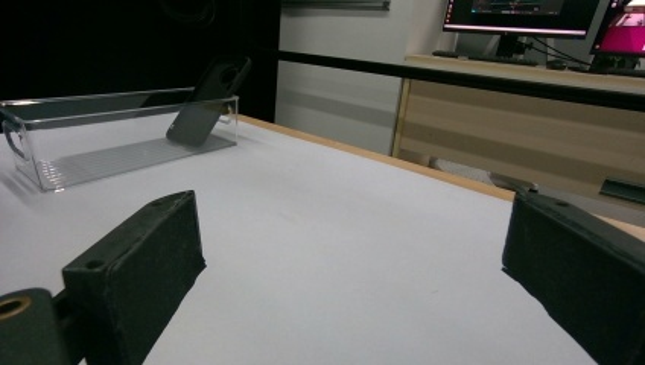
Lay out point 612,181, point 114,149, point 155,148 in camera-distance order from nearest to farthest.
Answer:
point 114,149 → point 155,148 → point 612,181

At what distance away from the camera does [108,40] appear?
105.1cm

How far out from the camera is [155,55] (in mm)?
1186

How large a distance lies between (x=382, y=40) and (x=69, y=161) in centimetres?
137.7

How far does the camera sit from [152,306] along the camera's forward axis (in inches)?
2.73

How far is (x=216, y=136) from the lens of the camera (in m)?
0.48

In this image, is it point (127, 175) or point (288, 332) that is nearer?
point (288, 332)

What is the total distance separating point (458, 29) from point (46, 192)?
1820 mm

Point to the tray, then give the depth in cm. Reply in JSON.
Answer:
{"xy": [114, 155], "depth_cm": 37.2}

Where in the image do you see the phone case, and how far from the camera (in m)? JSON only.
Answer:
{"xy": [207, 104], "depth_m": 0.444}

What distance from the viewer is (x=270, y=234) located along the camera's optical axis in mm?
292

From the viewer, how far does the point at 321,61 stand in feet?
4.35

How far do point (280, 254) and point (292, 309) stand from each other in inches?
2.36

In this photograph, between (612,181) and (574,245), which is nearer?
(574,245)

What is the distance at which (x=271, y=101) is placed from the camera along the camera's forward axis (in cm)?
164.5

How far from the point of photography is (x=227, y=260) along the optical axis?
0.25 metres

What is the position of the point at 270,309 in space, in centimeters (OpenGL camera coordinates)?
(-3.3, -8.2, -21.3)

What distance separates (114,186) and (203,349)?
24.8 centimetres

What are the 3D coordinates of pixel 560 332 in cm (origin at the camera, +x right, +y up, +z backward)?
(15.5, -9.8, -21.3)
